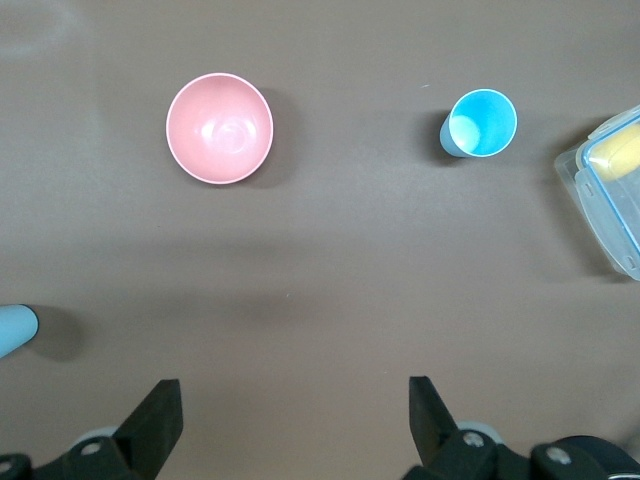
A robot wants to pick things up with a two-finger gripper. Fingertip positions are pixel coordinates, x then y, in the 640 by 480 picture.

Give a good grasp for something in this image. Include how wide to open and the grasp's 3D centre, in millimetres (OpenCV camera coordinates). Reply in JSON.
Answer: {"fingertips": [[458, 93], [493, 159]], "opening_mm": 90, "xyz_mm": [186, -139, 466]}

